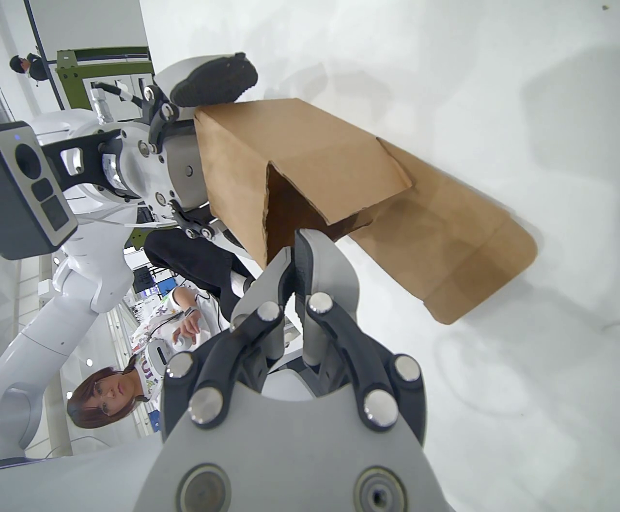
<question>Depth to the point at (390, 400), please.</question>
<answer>~2.1 in.</answer>
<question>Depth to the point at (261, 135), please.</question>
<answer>~4.6 in.</answer>
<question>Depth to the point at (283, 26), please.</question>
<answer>~6.2 in.</answer>
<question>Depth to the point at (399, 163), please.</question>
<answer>~5.1 in.</answer>
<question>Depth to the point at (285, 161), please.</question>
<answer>~4.1 in.</answer>
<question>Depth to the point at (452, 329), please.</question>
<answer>~6.0 in.</answer>
